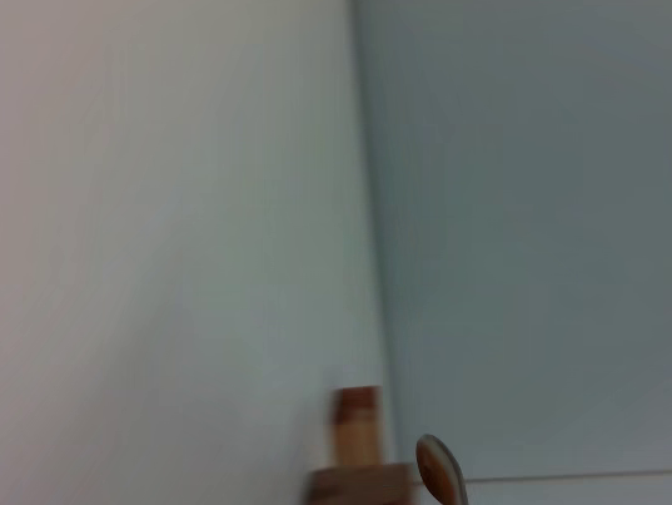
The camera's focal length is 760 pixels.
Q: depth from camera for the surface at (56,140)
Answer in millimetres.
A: 83 millimetres
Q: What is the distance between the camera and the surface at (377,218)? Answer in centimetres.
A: 51.2 centimetres
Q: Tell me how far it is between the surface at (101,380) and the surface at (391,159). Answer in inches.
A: 16.3 inches
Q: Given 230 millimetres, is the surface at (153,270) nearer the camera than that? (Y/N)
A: Y
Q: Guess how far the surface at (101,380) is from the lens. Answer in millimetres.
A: 91 millimetres
